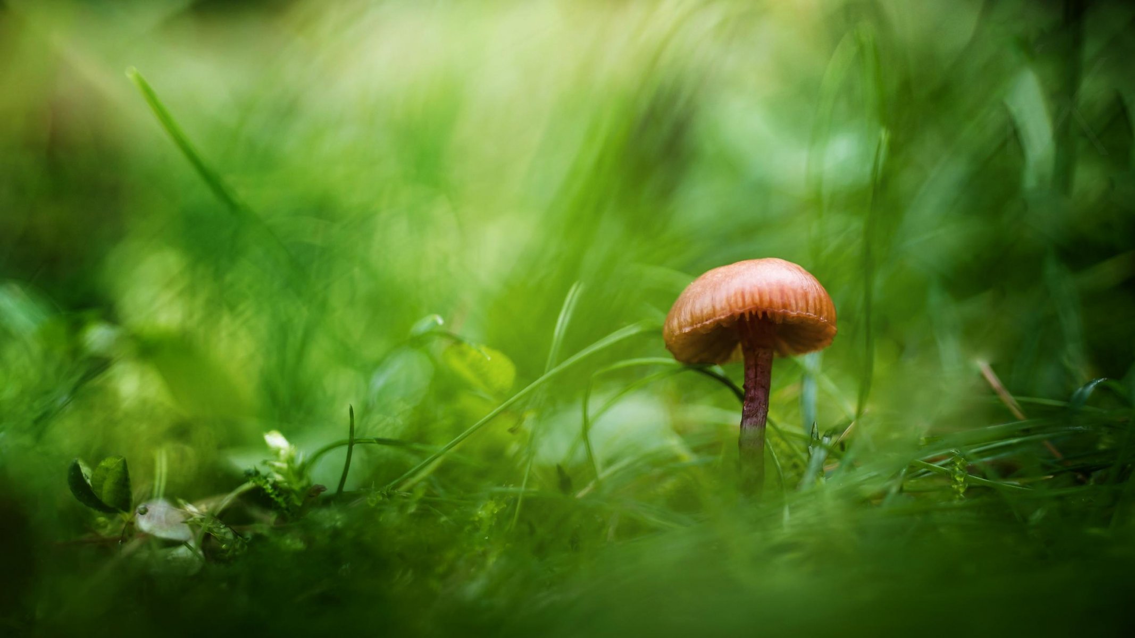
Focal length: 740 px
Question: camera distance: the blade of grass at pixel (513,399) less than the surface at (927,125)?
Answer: yes

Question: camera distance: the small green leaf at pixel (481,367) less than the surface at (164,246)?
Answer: yes

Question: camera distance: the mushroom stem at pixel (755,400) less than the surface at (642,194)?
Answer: yes

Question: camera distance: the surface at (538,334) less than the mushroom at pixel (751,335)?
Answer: no

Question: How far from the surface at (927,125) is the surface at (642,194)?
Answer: The distance is about 7.7 cm.

